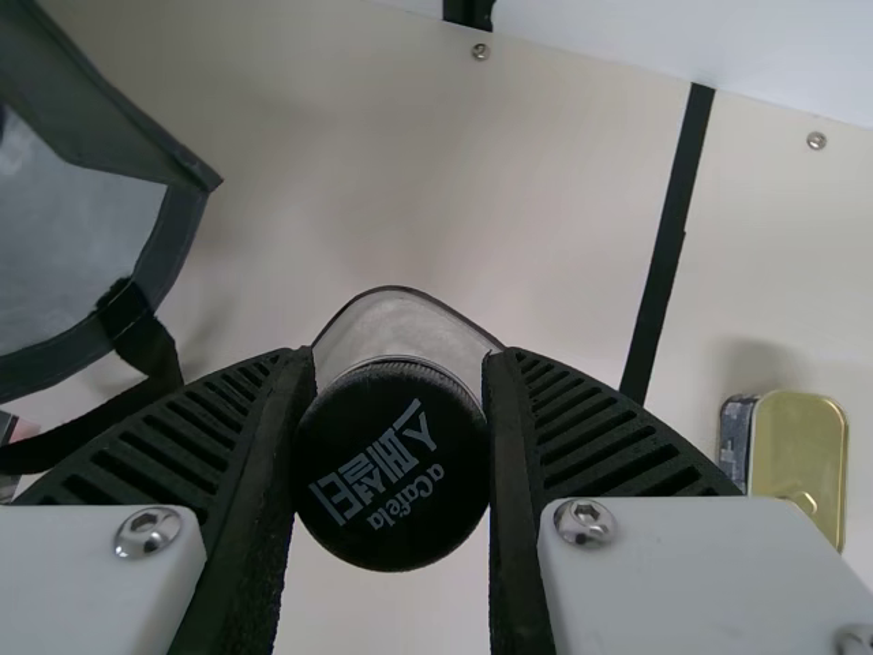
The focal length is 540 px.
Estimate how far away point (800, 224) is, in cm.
38.4
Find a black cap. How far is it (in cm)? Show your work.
Position in the image: (389, 460)
Edge pixels: (383, 361), (398, 569)
Apparent size = √((398 - 383)² + (569 - 361)²) = 209 px
Physical size ≈ 3.9 cm
Distance from the camera = focal length · physical size / apparent size = 540 · 3.9 / 209 = 10.1 cm
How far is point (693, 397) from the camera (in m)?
0.369
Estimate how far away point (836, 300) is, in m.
0.376
